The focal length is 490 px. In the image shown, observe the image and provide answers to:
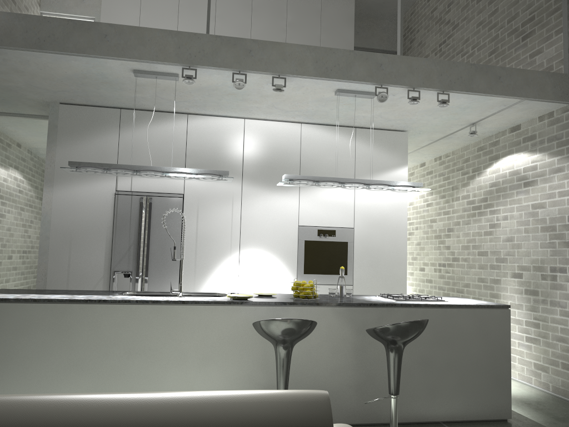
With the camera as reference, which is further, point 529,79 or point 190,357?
point 529,79

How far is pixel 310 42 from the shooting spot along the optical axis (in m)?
8.43

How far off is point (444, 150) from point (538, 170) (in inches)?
78.1

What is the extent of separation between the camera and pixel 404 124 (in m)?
6.05

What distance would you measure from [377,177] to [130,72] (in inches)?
125

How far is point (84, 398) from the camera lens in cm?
211

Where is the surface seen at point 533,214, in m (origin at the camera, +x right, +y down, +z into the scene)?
(2.80, 0.02, 5.54)

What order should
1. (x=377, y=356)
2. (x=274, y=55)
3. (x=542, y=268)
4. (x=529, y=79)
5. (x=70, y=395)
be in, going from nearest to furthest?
(x=70, y=395) → (x=377, y=356) → (x=274, y=55) → (x=529, y=79) → (x=542, y=268)

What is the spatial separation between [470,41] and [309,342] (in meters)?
5.23

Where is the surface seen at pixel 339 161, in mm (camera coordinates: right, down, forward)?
(686, -644, 6112)

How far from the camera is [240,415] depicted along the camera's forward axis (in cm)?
217

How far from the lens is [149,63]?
14.2 ft

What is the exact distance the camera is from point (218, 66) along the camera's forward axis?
4.40 metres

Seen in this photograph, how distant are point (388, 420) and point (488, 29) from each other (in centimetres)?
523

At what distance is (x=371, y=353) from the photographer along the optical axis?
4026 millimetres

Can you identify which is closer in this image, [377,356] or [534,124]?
[377,356]

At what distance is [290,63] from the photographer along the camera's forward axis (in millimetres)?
4525

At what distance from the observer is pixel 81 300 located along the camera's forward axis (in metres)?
3.66

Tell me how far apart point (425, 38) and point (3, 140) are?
262 inches

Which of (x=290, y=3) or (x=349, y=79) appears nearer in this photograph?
(x=349, y=79)

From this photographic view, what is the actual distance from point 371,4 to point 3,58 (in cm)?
670

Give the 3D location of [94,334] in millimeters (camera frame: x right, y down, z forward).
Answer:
(-1407, 900, 3652)

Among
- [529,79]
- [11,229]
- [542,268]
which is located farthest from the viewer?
[11,229]
